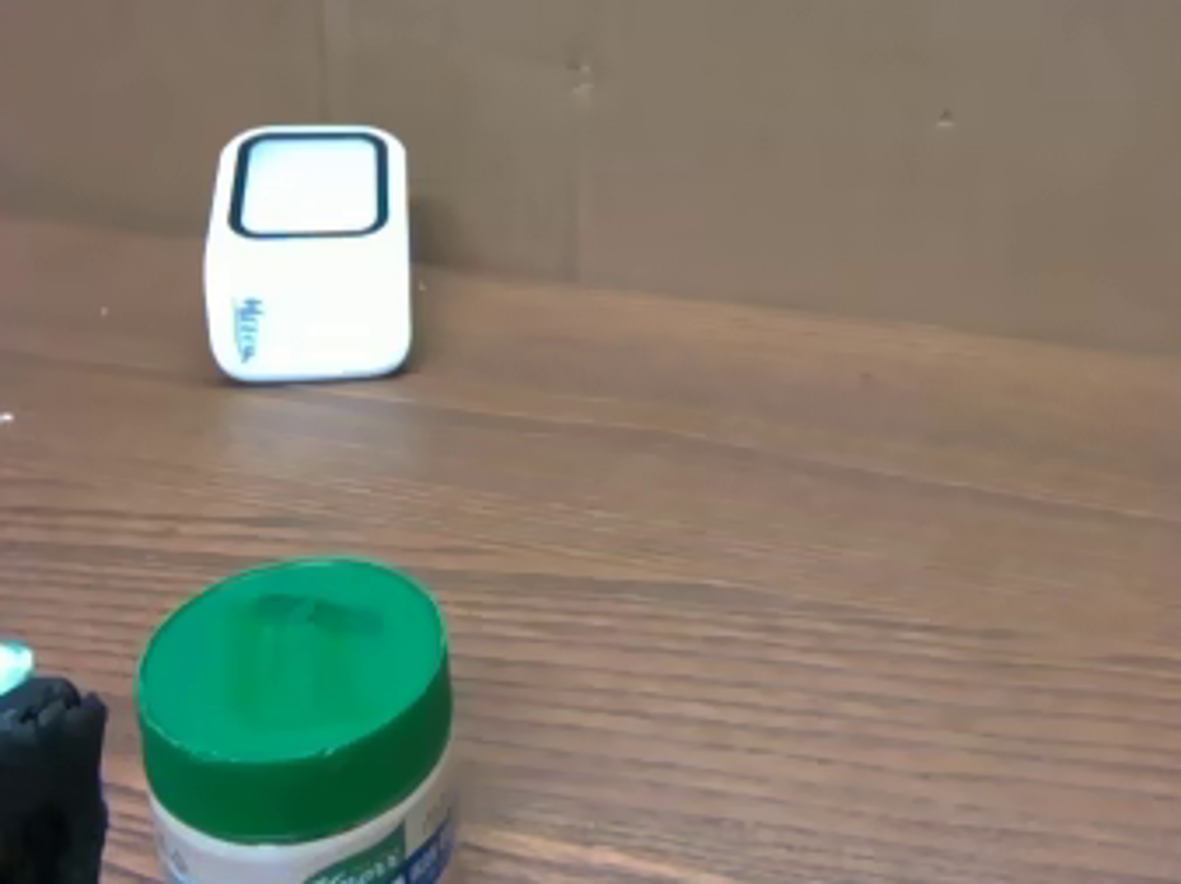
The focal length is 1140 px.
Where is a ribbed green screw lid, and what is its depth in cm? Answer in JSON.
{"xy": [298, 662], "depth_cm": 24.7}
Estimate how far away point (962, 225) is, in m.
0.606
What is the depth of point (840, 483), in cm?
48.2
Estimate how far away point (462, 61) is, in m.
0.622
